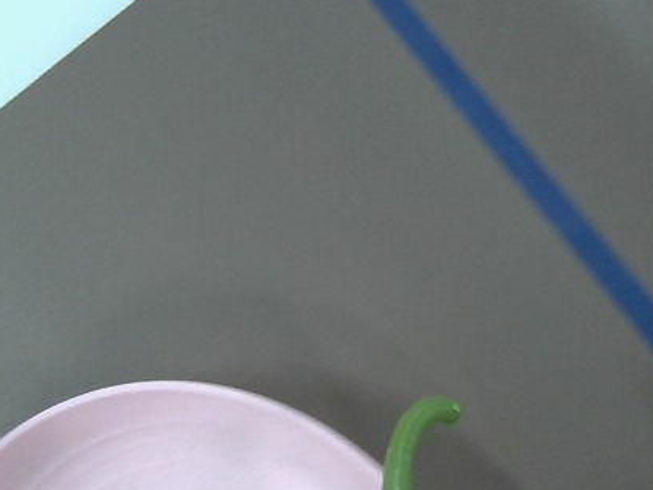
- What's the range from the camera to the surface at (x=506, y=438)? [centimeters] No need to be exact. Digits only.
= 23
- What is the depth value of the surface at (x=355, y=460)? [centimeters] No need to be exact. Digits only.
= 22
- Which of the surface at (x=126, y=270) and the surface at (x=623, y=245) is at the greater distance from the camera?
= surface at (x=126, y=270)
